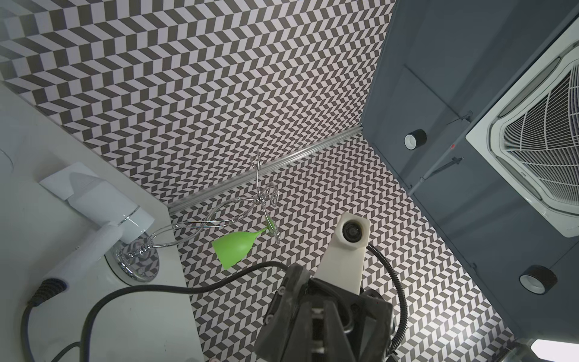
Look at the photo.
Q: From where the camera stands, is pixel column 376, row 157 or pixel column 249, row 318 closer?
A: pixel column 249, row 318
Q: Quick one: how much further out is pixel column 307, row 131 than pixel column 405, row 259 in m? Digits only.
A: 0.18
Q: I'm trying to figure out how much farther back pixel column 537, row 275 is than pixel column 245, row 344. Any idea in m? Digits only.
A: 0.56
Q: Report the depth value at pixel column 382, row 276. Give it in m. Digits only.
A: 0.76
